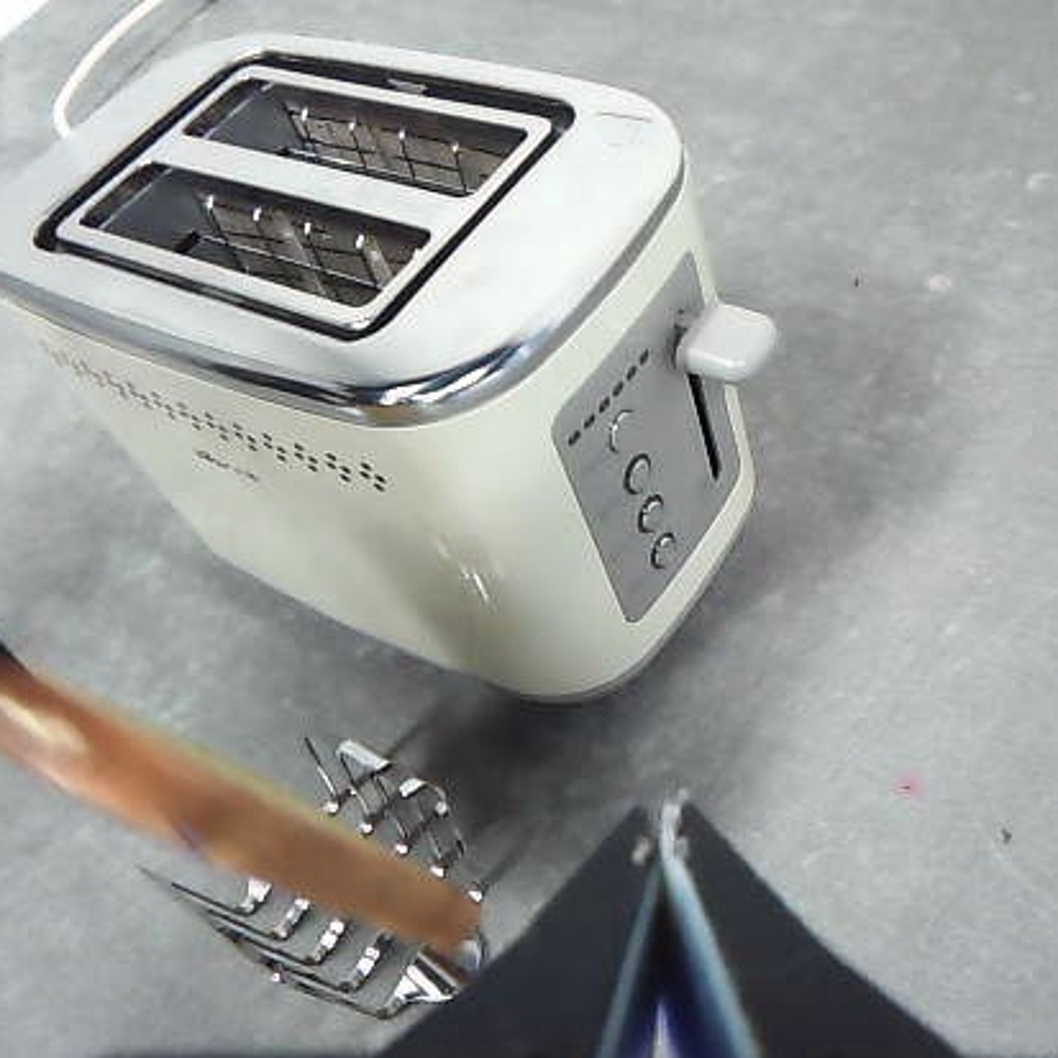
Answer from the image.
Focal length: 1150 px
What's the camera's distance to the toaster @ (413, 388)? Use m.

0.315 m

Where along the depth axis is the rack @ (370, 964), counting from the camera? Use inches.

16.2 in

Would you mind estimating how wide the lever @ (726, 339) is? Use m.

0.028 m

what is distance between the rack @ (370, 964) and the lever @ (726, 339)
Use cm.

25.0 cm

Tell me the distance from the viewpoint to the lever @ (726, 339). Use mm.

364 mm

